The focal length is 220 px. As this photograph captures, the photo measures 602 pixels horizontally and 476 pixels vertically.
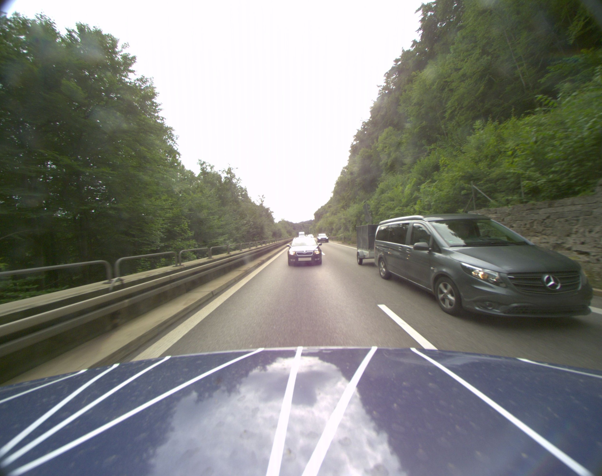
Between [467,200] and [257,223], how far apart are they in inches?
1493

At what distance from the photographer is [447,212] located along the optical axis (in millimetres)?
11829

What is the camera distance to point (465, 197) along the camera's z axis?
1169cm

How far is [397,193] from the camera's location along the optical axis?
1950cm

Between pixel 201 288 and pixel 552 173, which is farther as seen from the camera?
pixel 552 173

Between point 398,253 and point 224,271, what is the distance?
240 inches

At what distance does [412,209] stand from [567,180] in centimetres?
842

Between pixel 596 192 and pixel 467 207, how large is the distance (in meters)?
5.00

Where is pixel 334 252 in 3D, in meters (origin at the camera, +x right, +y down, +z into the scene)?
(2.92, 1.27, 19.54)

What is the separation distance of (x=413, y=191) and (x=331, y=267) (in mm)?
12254

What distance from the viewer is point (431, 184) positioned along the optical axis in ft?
55.6

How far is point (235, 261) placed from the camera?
32.2 ft

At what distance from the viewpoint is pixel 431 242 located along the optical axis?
7.39 meters

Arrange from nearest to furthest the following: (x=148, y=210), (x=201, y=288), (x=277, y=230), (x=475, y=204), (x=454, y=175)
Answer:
(x=201, y=288) → (x=475, y=204) → (x=148, y=210) → (x=454, y=175) → (x=277, y=230)

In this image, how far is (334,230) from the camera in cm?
5492

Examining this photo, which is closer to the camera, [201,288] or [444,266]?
[444,266]

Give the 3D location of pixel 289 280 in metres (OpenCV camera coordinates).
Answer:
(-0.43, 1.61, 8.38)

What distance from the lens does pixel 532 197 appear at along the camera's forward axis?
339 inches

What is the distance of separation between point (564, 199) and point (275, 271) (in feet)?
34.8

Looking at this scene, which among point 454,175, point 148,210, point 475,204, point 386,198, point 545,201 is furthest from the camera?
point 386,198

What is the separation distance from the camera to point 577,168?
6614 mm

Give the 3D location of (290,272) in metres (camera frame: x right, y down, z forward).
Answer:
(-0.50, 1.55, 9.94)

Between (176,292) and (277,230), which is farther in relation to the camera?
(277,230)
